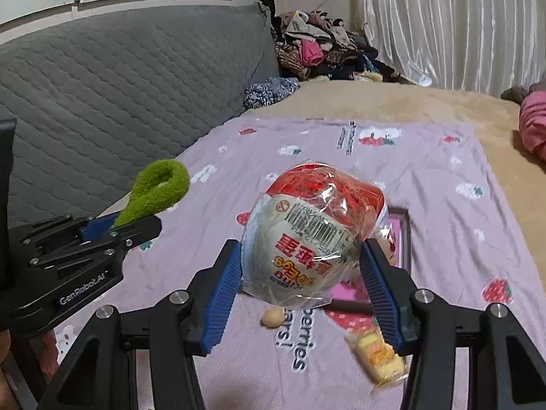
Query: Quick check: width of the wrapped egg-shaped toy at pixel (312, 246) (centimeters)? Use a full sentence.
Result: To grasp the wrapped egg-shaped toy at pixel (312, 246), the gripper must open about 5.0 cm.
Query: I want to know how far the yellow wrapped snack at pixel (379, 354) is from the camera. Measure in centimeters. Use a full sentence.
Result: The distance between the lens and the yellow wrapped snack at pixel (379, 354) is 27.2 cm.
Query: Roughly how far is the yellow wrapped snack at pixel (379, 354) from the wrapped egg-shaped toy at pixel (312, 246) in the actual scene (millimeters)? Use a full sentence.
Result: The Euclidean distance from the yellow wrapped snack at pixel (379, 354) to the wrapped egg-shaped toy at pixel (312, 246) measures 281 mm.
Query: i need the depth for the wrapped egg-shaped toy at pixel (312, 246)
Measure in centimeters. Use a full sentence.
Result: From the viewpoint of this photo, the wrapped egg-shaped toy at pixel (312, 246) is 9.7 cm away.
